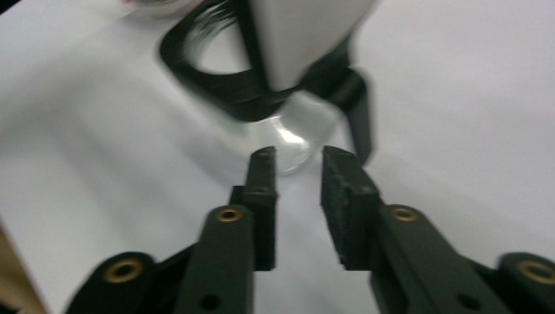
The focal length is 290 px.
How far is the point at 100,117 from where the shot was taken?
255 millimetres

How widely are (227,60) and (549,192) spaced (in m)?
0.232

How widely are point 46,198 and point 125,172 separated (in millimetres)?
71

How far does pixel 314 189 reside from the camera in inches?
6.86

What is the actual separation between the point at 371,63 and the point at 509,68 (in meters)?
0.085

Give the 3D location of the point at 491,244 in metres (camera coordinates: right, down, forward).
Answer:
(0.105, 0.043, 0.138)

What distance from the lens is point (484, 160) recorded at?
157 millimetres

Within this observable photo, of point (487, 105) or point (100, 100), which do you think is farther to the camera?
point (100, 100)

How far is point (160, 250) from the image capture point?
0.181 metres

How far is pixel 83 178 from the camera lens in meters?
0.227

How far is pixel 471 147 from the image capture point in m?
0.162

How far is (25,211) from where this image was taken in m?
0.226

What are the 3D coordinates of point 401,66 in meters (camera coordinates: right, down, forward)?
(0.088, -0.064, 0.200)

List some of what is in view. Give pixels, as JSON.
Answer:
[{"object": "jar", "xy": [288, 140]}]

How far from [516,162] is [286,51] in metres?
0.149

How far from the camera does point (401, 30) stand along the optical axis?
0.707ft

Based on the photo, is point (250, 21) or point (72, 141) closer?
point (250, 21)
